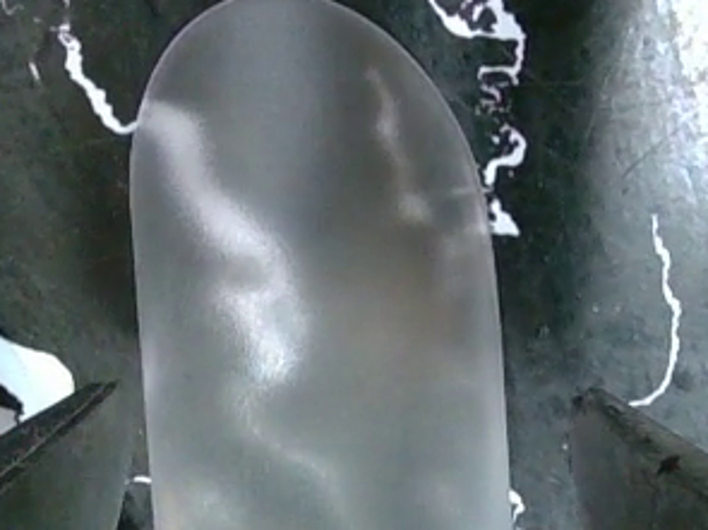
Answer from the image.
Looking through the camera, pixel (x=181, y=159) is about six inches away.
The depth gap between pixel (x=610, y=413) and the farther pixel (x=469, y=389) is one inch.
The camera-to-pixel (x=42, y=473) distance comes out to four inches.
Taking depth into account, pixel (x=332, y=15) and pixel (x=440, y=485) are three inches apart.
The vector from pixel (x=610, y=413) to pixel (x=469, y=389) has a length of one inch.
